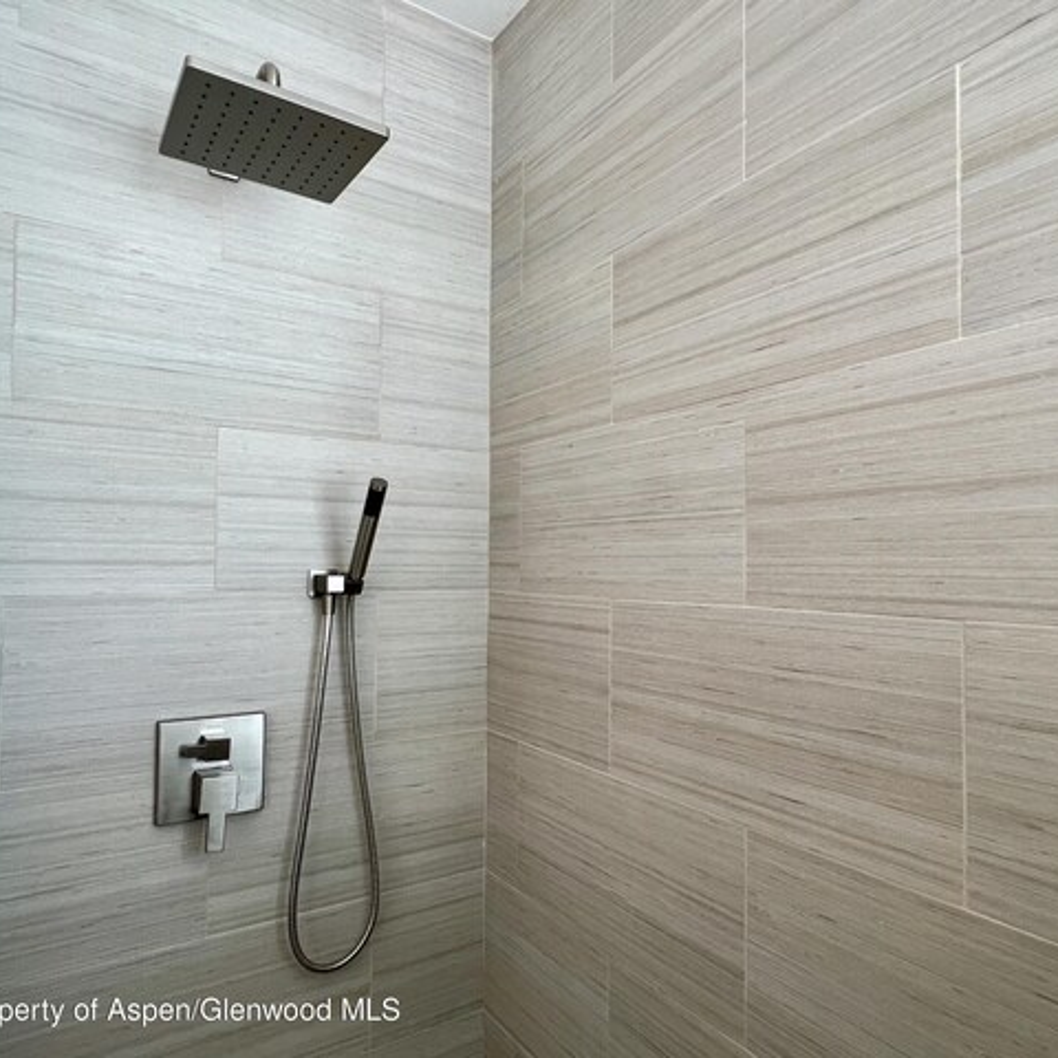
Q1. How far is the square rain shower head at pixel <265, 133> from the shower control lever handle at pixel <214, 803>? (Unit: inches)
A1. approx. 33.0 in

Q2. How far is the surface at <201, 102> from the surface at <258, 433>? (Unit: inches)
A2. approx. 17.1 in

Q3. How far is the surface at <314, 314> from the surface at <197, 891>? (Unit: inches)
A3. approx. 32.1 in

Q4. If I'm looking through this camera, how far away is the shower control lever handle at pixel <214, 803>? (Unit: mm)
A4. approx. 1205 mm

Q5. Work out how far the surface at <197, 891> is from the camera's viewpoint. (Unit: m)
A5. approx. 1.238 m

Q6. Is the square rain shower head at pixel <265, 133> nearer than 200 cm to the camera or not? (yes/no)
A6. yes

